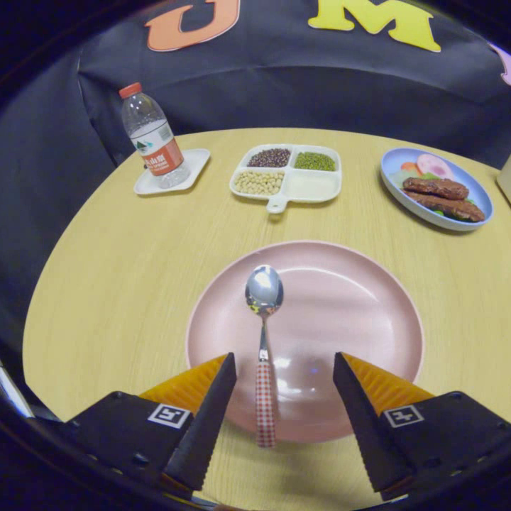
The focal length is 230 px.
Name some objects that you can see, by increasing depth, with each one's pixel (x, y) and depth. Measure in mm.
1. metal spoon: [264, 294]; 216 mm
2. pink plate: [337, 298]; 219 mm
3. plastic water bottle: [145, 124]; 222 mm
4. brown cooked meat: [462, 209]; 244 mm
5. brown cooked meat: [444, 188]; 262 mm
6. white divided tray: [297, 185]; 310 mm
7. blue plate: [392, 161]; 341 mm
8. white square plate: [195, 160]; 377 mm

